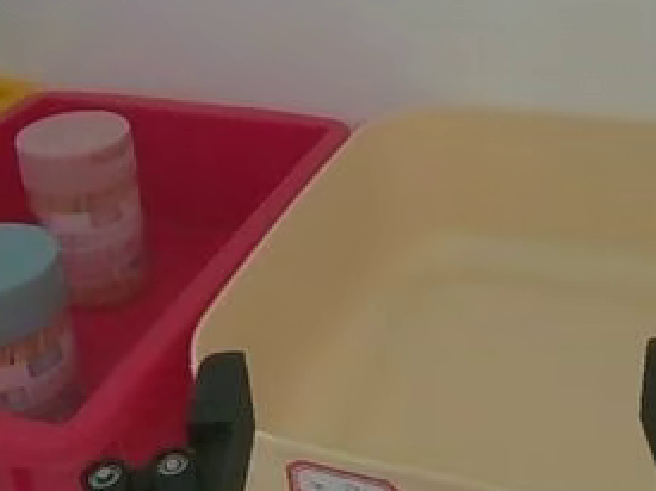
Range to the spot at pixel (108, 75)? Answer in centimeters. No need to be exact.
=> 51 centimeters.
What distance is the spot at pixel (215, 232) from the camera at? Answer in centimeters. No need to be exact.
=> 49 centimeters.
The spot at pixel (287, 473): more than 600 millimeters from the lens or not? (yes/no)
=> No.
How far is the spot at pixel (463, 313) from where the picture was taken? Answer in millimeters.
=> 425 millimeters.
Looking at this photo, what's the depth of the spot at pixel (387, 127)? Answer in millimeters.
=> 439 millimeters.
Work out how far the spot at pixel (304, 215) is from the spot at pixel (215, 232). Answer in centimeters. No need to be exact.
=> 13 centimeters.
